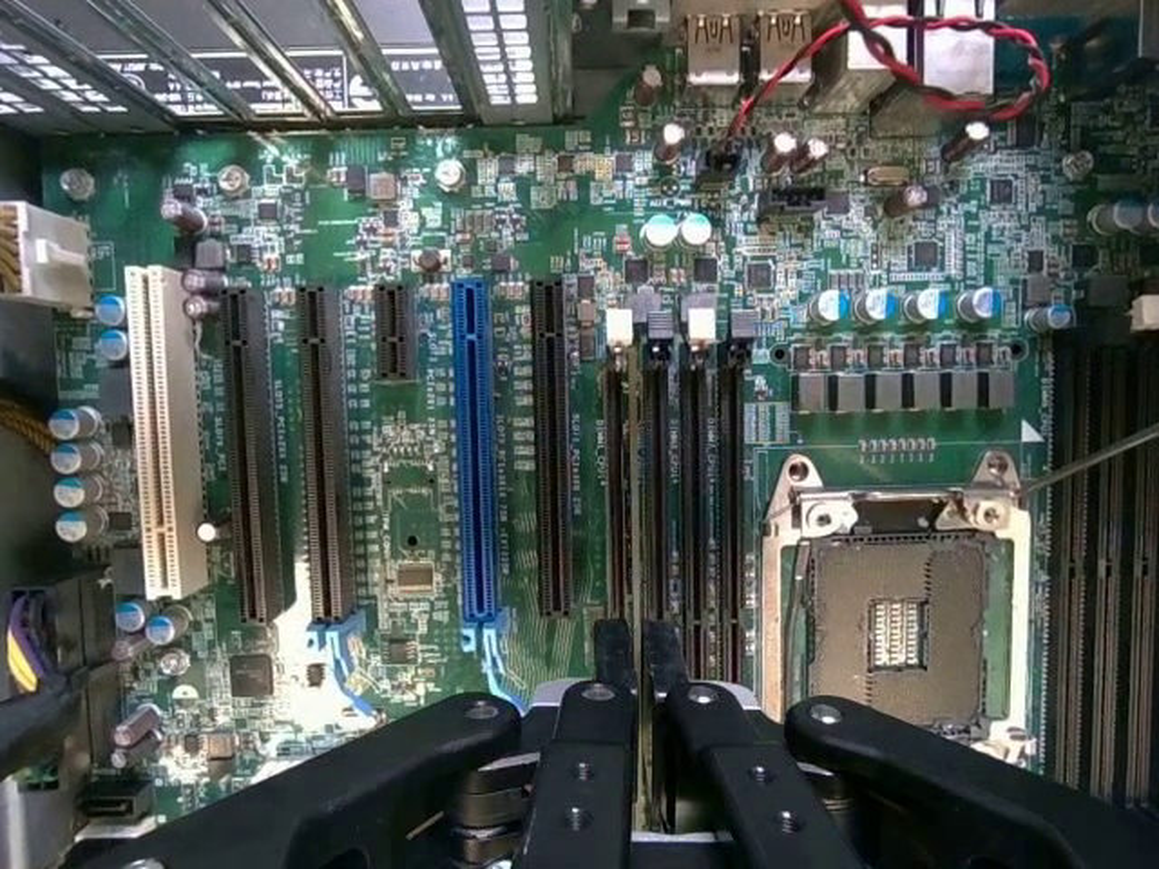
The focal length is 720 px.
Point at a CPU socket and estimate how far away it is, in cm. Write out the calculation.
Pixel: (897, 625)
Opposite edges: (761, 596), (1029, 596)
Apparent size = 1029 − 761 = 268 px
Actual size ≈ 7.7 cm
Depth = focal length × actual size / apparent size = 720 × 7.7 / 268 = 20.7 cm
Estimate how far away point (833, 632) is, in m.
0.20
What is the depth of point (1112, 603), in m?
0.20
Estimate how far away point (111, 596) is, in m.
0.19
